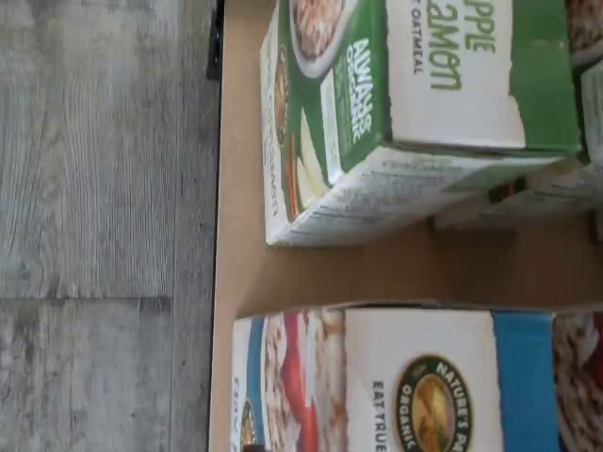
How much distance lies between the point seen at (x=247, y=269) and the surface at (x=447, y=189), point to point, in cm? Around 17.1 cm.
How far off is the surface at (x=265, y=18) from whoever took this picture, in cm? About 37.6 cm from the camera.
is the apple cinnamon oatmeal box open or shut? it looks shut
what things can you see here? several oatmeal boxes in a brown cardboard box, with a grey wood-look floor beside it.
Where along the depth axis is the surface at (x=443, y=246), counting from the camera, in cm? Looks like 37.2 cm.
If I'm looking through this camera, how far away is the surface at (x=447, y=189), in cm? About 20.6 cm.
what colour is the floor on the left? grey
